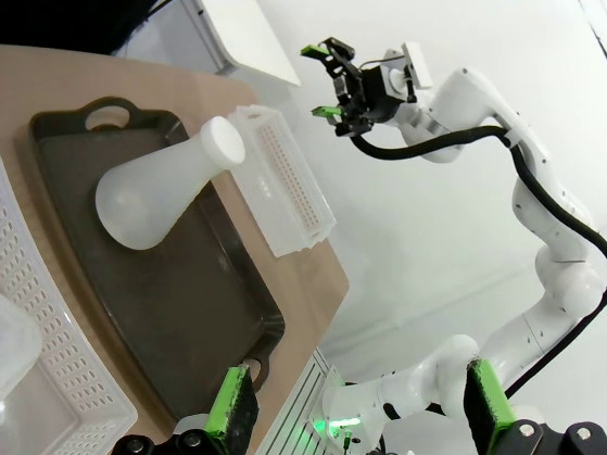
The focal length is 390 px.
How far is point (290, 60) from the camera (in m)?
1.354
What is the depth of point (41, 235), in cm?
30.0
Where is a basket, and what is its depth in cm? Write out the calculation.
Location: (276, 181)
Opposite edges: (238, 108), (309, 246)
Span in the image = sqrt((309 - 238)**2 + (246 - 108)**2) = 155 px
True span ~ 28.2 cm
Depth = focal length * true span / span in the image = 390 * 28.2 / 155 = 71.0 cm
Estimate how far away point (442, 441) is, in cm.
180.4
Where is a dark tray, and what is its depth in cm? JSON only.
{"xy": [189, 304], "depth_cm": 46.0}
